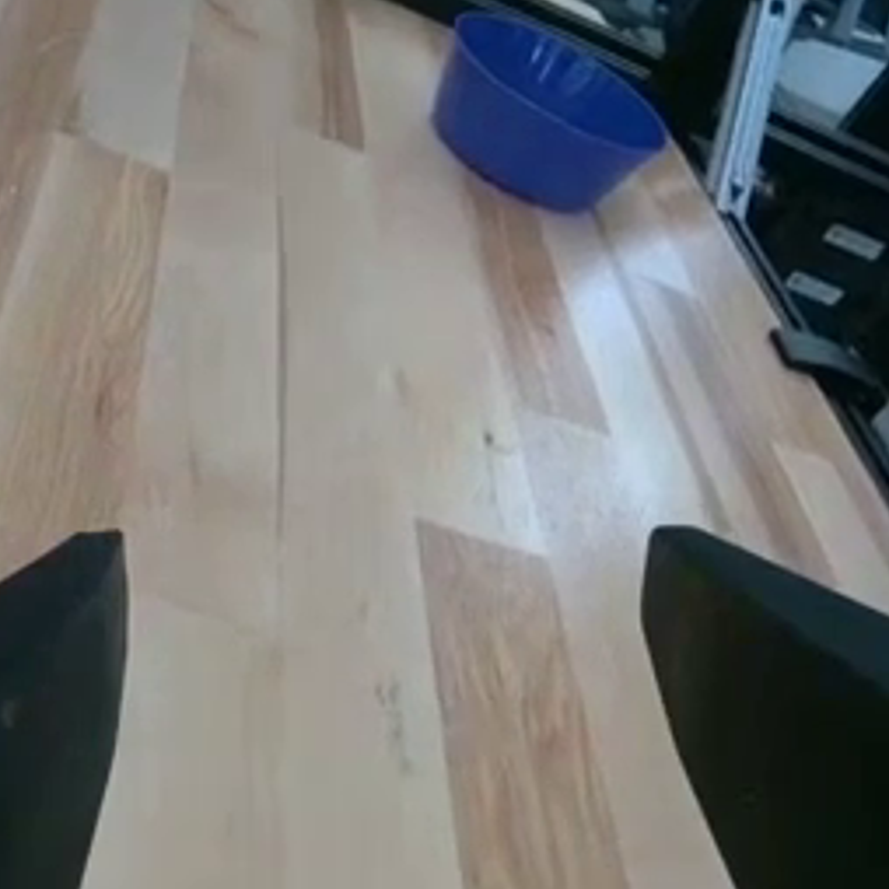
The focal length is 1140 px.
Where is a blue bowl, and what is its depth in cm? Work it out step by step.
Pixel: (533, 120)
Edges: (449, 58), (624, 174)
Size in pixels = sqrt((624 - 449)^2 + (174 - 58)^2) = 210 px
True size ≈ 10.0 cm
Depth = focal length * true size / size in pixels = 1140 * 10.0 / 210 = 54.3 cm
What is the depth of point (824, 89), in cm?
326.4
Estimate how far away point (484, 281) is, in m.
0.47
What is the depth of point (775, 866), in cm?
8.5
